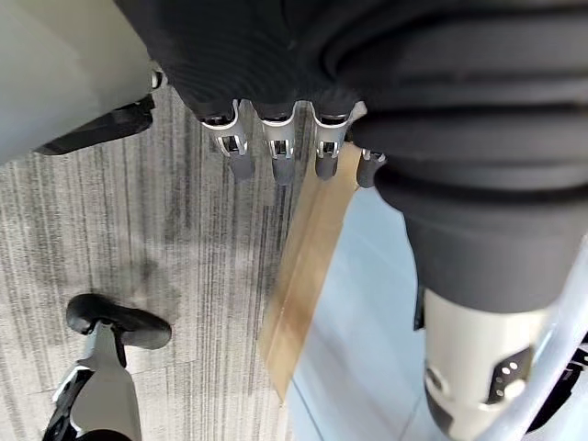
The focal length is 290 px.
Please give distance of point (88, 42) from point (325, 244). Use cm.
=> 41.2 cm
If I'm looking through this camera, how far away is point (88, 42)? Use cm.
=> 15.3 cm
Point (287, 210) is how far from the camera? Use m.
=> 0.639 m
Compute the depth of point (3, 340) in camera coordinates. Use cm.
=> 52.0 cm
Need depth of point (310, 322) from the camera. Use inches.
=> 20.1 in
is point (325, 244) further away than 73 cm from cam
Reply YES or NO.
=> NO
